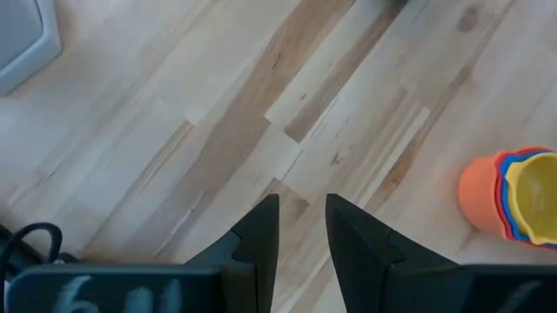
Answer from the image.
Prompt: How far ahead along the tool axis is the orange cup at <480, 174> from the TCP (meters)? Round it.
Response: 0.14 meters

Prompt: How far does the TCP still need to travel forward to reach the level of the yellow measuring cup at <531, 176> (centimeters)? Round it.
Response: 13 centimeters

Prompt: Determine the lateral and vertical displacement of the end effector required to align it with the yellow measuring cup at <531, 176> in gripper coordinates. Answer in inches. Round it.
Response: 8 inches to the right, 2 inches down

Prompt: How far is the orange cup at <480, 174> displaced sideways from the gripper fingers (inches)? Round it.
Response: 7 inches to the right

